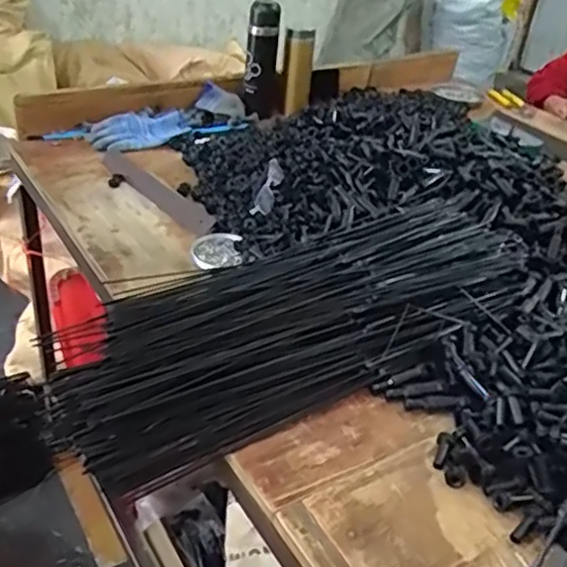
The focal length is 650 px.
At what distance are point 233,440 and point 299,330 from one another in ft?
0.480

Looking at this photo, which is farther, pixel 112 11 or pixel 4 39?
pixel 112 11

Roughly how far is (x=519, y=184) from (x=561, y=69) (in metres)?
0.769

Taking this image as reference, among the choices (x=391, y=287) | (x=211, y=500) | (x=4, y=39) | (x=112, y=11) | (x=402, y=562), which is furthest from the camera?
(x=112, y=11)

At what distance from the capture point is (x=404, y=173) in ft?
3.585

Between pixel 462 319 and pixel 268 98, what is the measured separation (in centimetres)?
74.2

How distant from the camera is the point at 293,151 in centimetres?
109.4

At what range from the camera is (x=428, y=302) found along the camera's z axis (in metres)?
0.766

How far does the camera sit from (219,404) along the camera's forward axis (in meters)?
0.646

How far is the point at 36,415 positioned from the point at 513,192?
1.110 meters

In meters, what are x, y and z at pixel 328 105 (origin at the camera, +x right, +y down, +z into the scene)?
(0.090, -0.362, 1.323)

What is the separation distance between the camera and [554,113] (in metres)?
1.520

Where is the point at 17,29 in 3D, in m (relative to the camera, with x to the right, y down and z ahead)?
(-0.864, -0.826, 2.033)

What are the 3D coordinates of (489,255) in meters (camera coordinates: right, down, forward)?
(0.262, -0.036, 0.853)

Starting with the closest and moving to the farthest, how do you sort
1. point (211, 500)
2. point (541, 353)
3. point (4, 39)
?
point (541, 353)
point (211, 500)
point (4, 39)

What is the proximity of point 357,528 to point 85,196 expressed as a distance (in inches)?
26.49

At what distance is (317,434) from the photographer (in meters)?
0.659

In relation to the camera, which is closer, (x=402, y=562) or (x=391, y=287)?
(x=402, y=562)

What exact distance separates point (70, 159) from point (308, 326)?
61.7 centimetres

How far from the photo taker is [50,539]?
1315 mm

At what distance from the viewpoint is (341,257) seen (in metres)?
0.805

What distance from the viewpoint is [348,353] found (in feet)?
2.333

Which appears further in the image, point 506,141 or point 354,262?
point 506,141
